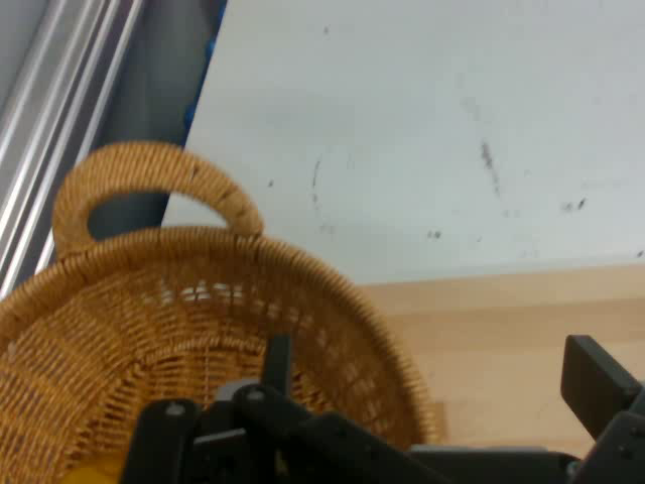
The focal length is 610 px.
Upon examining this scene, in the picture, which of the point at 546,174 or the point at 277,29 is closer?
the point at 546,174

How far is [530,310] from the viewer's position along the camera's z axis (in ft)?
1.13

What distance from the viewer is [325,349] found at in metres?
0.33

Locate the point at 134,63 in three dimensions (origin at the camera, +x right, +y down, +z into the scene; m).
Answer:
(-0.225, -0.213, 0.734)

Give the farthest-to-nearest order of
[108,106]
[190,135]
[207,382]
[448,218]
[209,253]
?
[108,106] → [190,135] → [448,218] → [207,382] → [209,253]

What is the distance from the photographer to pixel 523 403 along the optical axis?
1.068 feet

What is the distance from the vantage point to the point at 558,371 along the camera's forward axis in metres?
0.33

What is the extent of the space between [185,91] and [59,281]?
22.80 inches

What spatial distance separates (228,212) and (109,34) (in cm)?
40.9

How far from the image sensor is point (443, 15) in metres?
0.45

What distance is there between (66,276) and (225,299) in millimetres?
84

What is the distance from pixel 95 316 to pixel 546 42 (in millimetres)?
344

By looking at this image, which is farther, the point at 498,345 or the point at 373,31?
the point at 373,31

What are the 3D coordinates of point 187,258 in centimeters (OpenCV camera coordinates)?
(-7.2, 0.9, 32.6)

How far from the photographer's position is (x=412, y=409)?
0.858ft

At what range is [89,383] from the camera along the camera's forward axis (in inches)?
13.84

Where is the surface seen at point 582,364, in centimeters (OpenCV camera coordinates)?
(6.7, 3.2, 16.0)

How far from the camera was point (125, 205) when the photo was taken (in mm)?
479

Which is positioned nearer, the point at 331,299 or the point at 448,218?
the point at 331,299

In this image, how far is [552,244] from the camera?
36.9 centimetres

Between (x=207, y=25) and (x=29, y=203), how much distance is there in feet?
1.58

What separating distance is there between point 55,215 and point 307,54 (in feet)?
0.76

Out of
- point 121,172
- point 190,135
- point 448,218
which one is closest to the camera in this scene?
point 121,172
